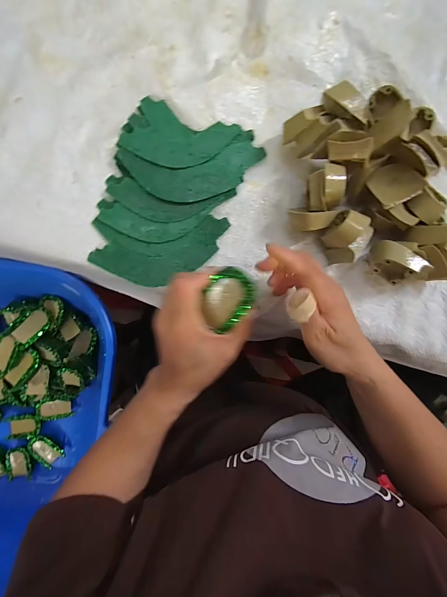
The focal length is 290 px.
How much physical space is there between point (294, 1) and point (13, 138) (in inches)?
14.37

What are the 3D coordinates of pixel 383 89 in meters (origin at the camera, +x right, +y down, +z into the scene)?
(0.181, -0.235, 0.321)

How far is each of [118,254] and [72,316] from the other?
23.8cm

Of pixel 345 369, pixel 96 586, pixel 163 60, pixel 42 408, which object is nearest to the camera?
pixel 96 586

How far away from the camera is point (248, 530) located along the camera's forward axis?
0.623 ft

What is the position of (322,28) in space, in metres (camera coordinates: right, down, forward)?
(0.119, -0.325, 0.343)

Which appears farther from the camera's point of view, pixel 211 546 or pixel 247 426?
pixel 247 426

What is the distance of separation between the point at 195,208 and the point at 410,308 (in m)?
0.278

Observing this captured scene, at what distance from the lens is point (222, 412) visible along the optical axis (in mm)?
365

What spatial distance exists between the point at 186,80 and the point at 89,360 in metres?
0.445

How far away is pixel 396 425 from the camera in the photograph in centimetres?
26.3

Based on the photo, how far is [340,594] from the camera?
0.162 m

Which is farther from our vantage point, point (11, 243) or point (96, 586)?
point (11, 243)

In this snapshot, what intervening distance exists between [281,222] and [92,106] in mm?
260

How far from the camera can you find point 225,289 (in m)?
0.255

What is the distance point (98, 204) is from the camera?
0.326m

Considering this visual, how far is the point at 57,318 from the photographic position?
47.6 centimetres

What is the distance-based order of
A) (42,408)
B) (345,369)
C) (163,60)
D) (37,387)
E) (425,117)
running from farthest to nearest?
1. (42,408)
2. (37,387)
3. (163,60)
4. (425,117)
5. (345,369)

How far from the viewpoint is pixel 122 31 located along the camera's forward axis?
350 mm

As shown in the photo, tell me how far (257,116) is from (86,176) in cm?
21.5

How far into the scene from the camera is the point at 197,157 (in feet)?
1.063

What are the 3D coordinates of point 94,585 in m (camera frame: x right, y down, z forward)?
(-0.079, 0.176, 0.175)

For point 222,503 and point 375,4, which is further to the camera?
point 375,4
